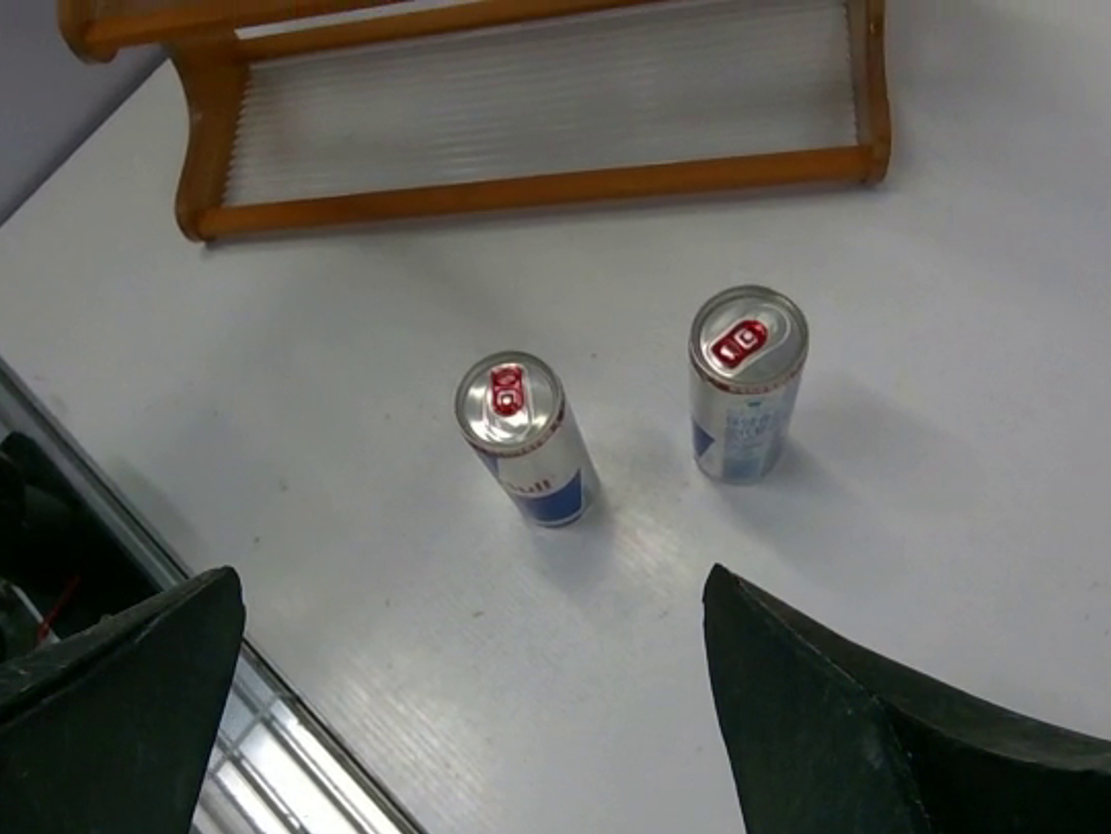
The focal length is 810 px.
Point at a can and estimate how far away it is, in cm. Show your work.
Pixel: (752, 333)
Edge pixels: (691, 384), (799, 384)
Size in pixels = 799 - 691 = 108 px
True size: about 4.8 cm
Distance from the camera = focal length * true size / size in pixels = 810 * 4.8 / 108 = 36.0 cm
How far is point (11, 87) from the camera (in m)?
0.641
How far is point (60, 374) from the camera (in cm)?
62.3
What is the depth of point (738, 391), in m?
0.356
